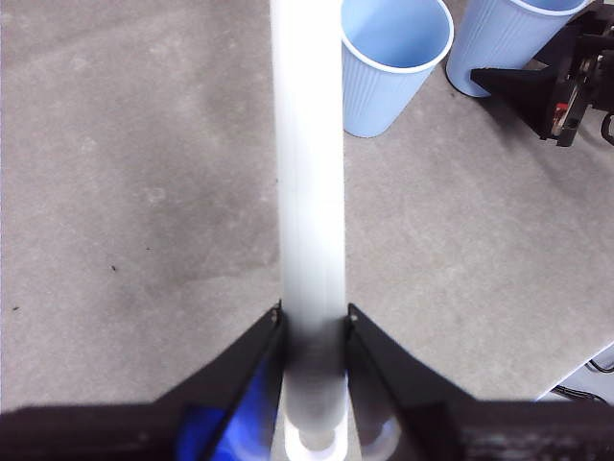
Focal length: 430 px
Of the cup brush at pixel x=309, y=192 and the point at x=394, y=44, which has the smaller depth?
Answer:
The cup brush at pixel x=309, y=192
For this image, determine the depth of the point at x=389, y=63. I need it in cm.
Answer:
Around 38.2 centimeters
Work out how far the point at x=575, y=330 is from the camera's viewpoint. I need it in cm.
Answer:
Around 35.9 centimeters
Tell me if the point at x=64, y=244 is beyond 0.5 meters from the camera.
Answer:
No
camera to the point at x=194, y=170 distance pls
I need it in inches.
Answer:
Around 14.6 inches
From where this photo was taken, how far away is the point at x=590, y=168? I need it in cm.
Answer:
Around 41.1 centimeters
